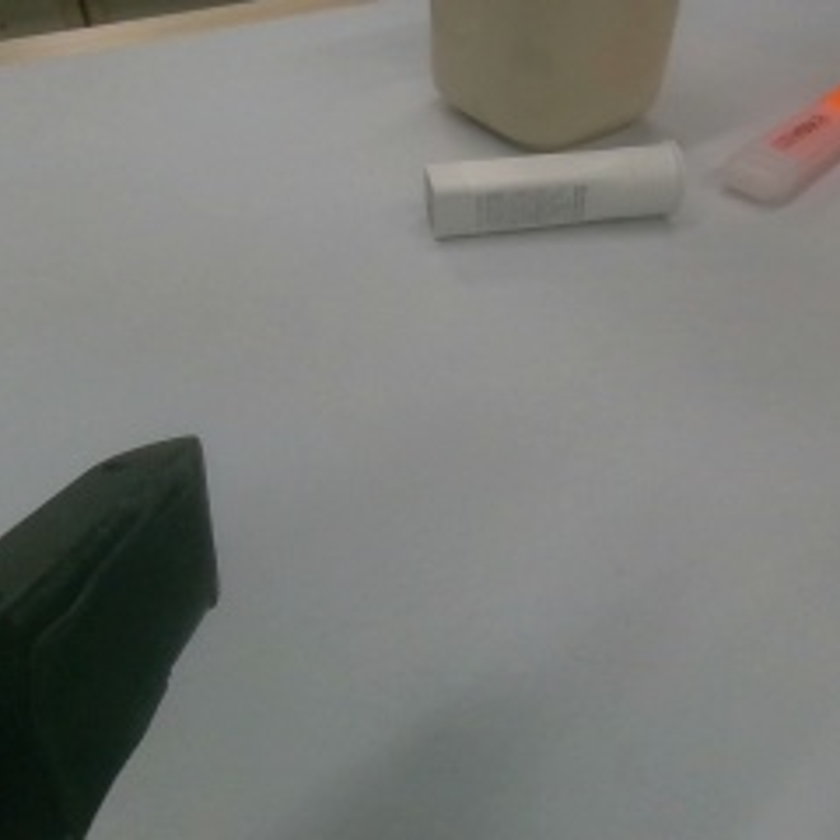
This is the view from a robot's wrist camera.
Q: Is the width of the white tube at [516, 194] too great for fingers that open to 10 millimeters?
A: yes
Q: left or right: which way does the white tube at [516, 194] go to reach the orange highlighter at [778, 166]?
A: right
